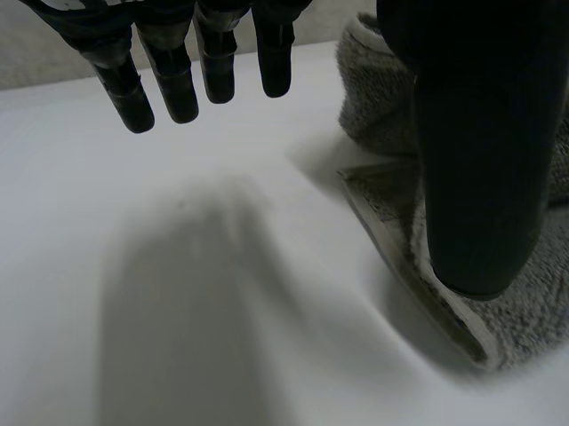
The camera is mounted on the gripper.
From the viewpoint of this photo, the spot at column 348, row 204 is 0.366m away.
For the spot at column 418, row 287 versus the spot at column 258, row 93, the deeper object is the spot at column 258, row 93.
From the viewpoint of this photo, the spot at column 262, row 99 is 0.531m away.
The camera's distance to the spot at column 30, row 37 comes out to 0.555m.
